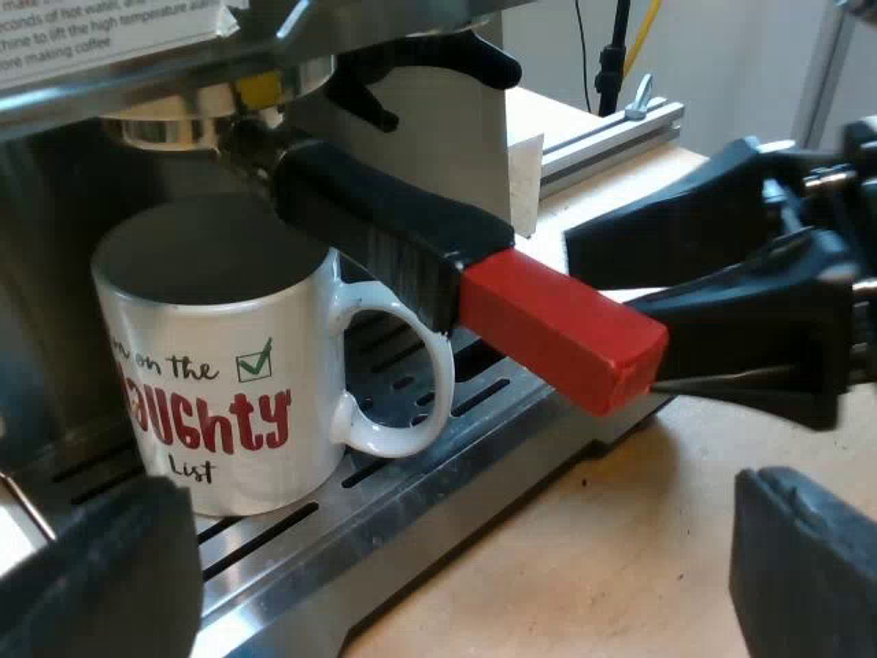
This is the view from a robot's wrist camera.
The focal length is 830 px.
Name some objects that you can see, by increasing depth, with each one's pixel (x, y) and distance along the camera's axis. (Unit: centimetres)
- red and black portafilter: [450, 262], 19.4 cm
- silver espresso machine: [114, 114], 22.4 cm
- white mug: [225, 322], 26.1 cm

